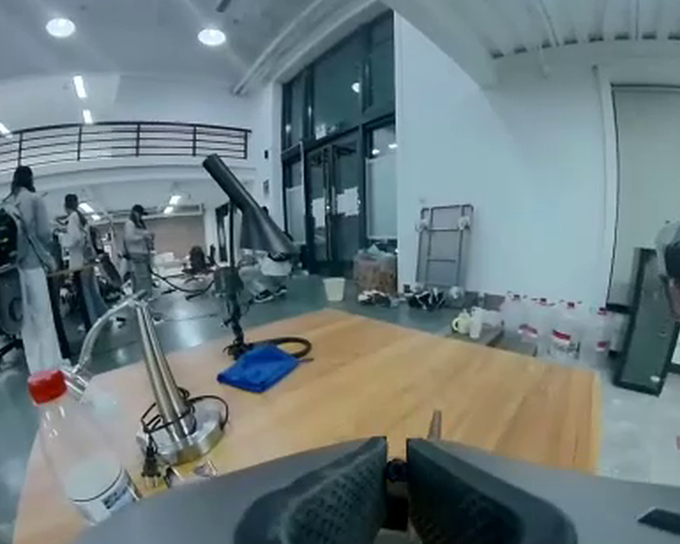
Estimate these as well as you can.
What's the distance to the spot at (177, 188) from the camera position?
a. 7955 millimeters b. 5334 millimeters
b
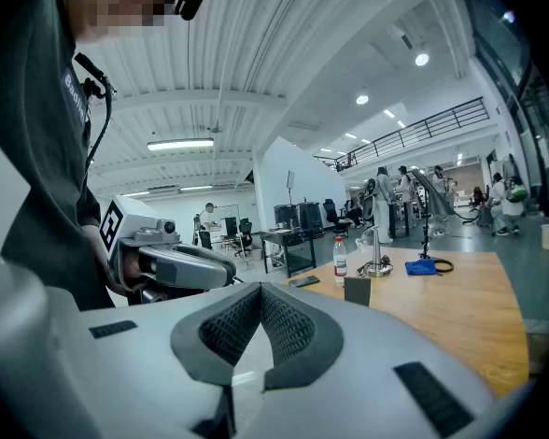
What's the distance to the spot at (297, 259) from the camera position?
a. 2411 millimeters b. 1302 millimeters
a
